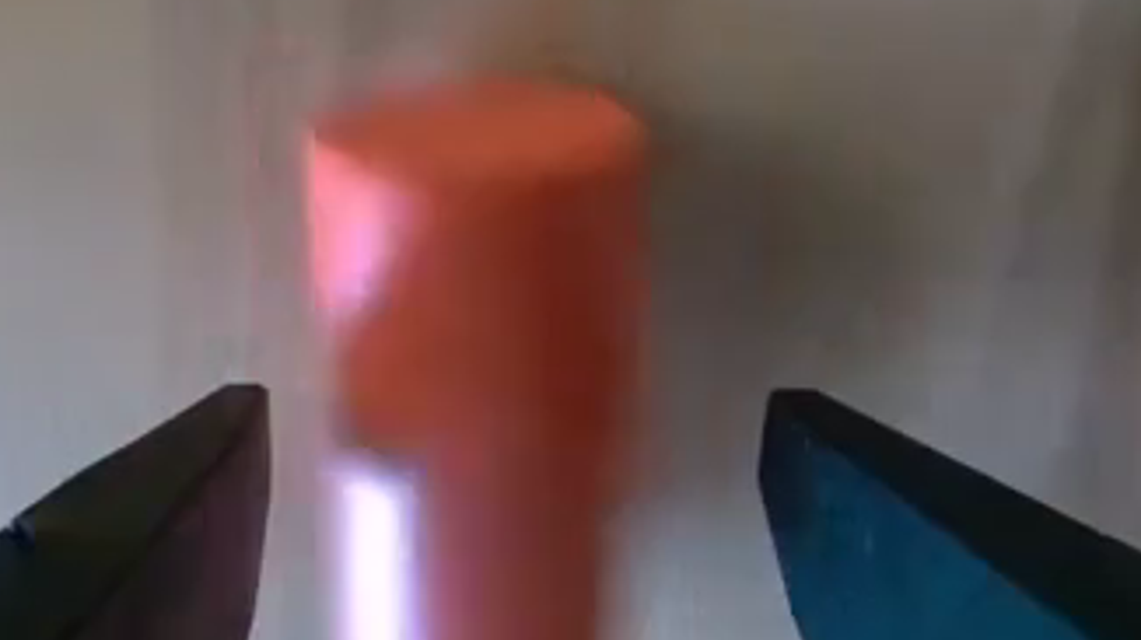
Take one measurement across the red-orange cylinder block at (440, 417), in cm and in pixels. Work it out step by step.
True size ≈ 2.7 cm
Edges: (334, 417), (631, 417)
Apparent size = 631 − 334 = 297 px
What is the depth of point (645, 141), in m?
0.110
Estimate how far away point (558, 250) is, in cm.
9.4
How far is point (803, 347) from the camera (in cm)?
11.6
